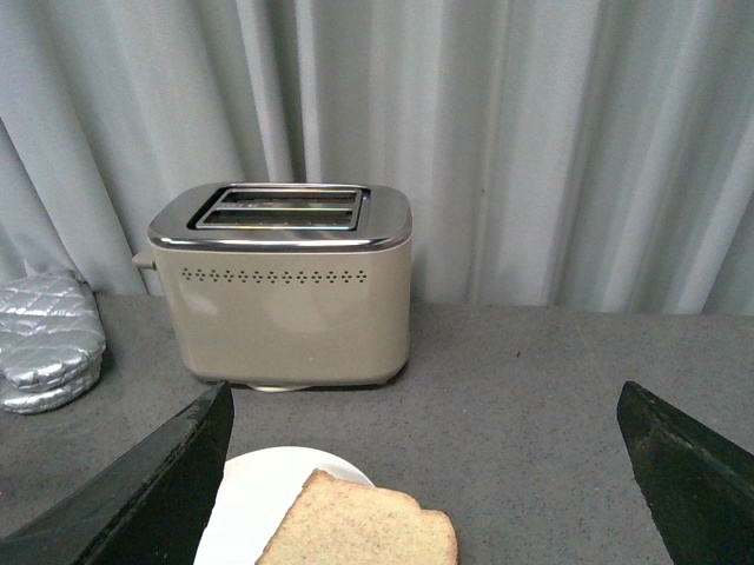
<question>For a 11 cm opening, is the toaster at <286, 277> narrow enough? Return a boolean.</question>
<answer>false</answer>
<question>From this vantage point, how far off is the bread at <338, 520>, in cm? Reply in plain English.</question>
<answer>The bread at <338, 520> appears at a camera distance of 35.1 cm.</answer>
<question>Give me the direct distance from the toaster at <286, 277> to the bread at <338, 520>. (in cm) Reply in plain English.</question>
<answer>The vector from the toaster at <286, 277> to the bread at <338, 520> has a length of 20.5 cm.</answer>
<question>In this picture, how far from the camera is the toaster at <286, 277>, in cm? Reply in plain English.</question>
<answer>The distance from the camera to the toaster at <286, 277> is 42.2 cm.</answer>
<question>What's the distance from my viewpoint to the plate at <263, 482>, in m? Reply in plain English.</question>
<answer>Relative to the camera, the plate at <263, 482> sits at a depth of 0.407 m.</answer>
